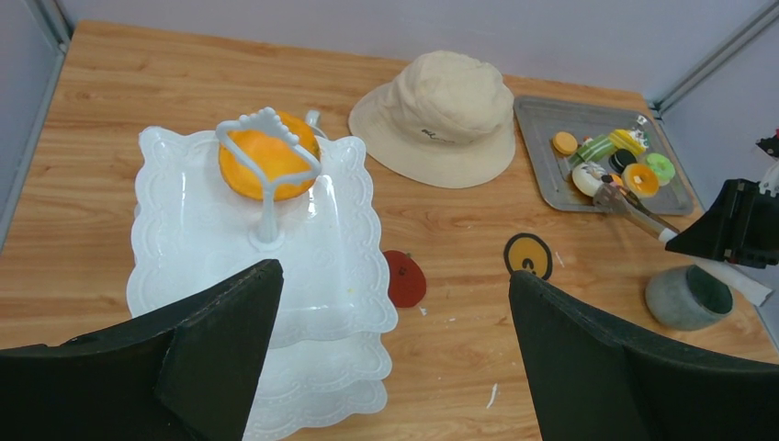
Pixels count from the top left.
Question: The red coaster @ (407, 276), left or right of the fingertips, and how much (inches)?
Answer: 0.5 inches right to line up with the red coaster @ (407, 276).

Question: From the tips of the fingers, how far forward along the approach axis is the white wavy-edged tiered stand @ (196, 243) (inches)?
Answer: Around 2.3 inches to go.

Question: How far does the white wavy-edged tiered stand @ (196, 243) sit to either side of the jaws (inches)?
Answer: Around 4.7 inches left.

Question: Give me the range from the camera to the red coaster @ (407, 276). Answer in inches.
Answer: The depth is 21.5 inches.

